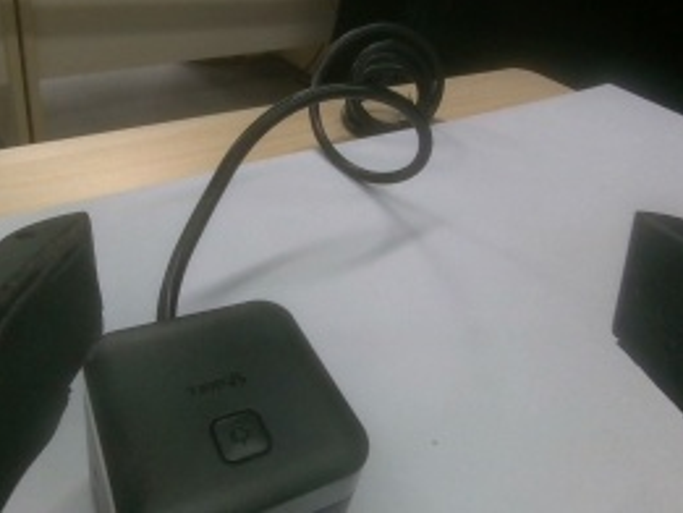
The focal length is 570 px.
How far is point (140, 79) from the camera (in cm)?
183.6
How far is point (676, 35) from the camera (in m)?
0.83
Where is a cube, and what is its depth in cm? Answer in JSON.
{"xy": [223, 406], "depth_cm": 13.8}
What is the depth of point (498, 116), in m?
0.47
